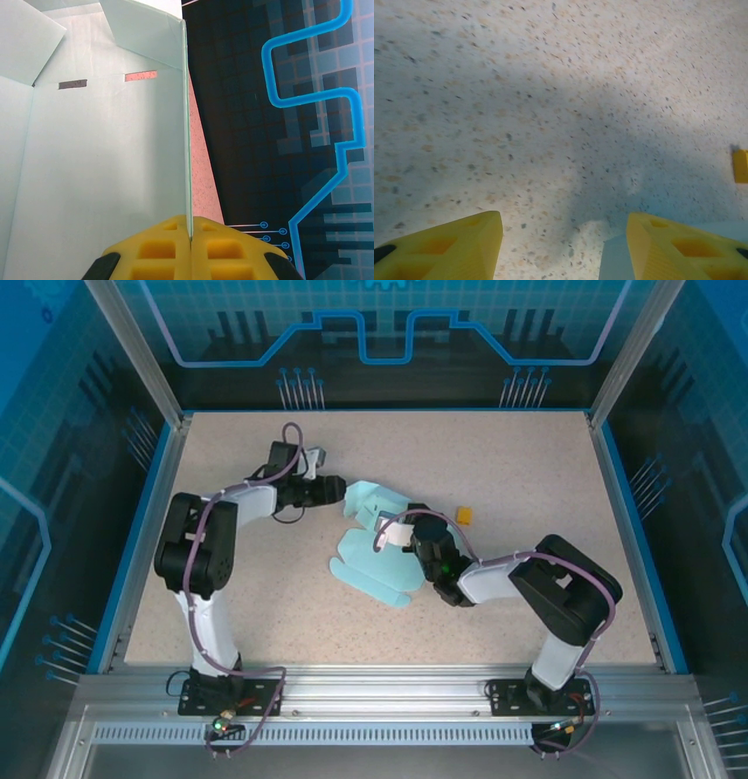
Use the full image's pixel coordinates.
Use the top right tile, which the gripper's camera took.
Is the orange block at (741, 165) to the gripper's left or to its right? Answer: right
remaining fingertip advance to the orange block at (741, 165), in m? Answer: 0.173 m
